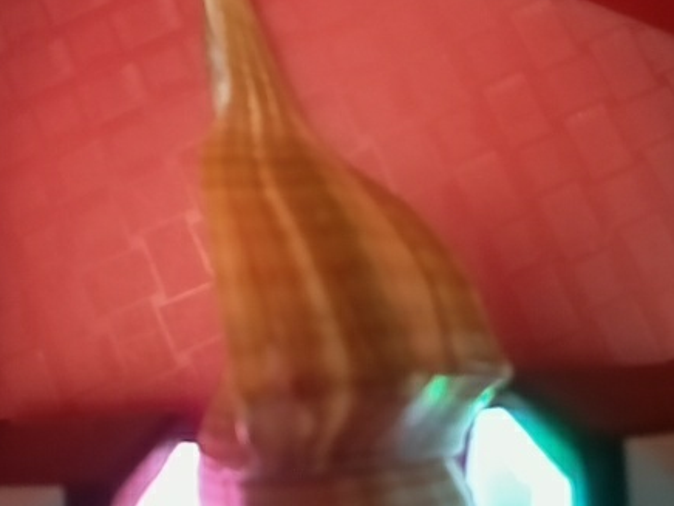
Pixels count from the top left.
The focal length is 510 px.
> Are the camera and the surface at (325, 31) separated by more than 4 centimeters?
Yes
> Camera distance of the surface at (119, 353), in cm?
7.1 centimeters
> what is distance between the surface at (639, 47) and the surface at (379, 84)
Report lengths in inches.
1.5 inches
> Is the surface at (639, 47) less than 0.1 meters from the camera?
Yes
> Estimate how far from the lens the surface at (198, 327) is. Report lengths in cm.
7.0 centimeters
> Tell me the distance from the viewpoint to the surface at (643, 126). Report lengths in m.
0.071 meters
